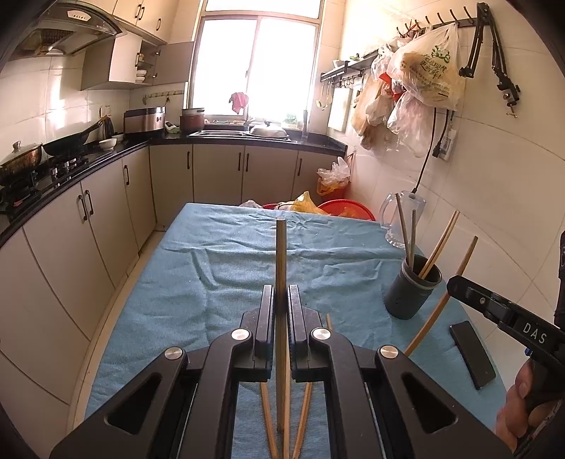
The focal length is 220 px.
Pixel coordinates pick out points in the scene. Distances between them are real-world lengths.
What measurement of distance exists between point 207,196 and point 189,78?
46.65 inches

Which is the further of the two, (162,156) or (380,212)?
(162,156)

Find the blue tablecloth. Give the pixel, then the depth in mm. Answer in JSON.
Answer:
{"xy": [230, 254], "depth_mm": 435}

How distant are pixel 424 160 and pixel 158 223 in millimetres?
1868

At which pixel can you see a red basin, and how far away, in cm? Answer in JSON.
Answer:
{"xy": [346, 208], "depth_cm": 105.3}

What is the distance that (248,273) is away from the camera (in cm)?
39.9

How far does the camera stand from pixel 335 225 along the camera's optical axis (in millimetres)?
615

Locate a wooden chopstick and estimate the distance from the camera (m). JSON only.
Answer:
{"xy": [281, 254], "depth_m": 0.123}

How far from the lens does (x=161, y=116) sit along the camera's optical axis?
4.218 ft

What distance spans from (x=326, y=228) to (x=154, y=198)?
147.4cm

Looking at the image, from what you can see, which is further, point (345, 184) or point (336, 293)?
point (345, 184)

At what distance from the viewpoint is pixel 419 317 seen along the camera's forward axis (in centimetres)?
34.7

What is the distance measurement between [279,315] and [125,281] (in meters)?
1.457

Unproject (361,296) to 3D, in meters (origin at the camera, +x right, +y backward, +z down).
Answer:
(0.156, -0.388, 0.117)

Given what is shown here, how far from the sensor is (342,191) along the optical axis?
1389 millimetres

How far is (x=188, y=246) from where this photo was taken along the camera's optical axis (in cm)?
43.2

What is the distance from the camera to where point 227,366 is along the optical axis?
61 mm

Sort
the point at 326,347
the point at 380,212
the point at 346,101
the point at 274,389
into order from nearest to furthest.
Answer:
the point at 326,347, the point at 274,389, the point at 380,212, the point at 346,101

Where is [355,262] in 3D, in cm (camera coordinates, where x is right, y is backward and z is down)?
(17.1, -47.7, 6.3)

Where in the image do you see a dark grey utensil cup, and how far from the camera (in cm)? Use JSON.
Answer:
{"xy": [411, 288], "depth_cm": 31.0}

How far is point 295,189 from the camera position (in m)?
1.571
